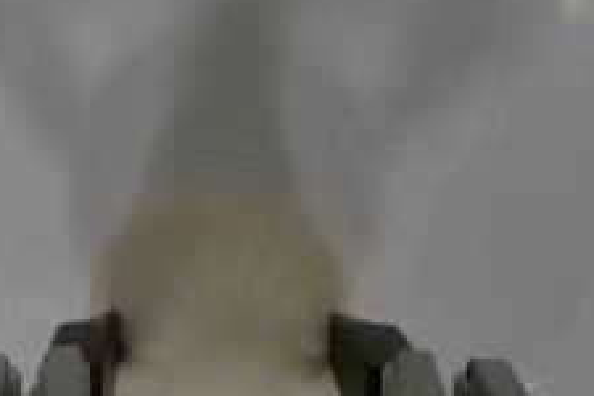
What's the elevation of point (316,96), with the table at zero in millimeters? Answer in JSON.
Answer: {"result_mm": 0}
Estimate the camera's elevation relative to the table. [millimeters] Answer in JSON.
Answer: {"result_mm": 287}
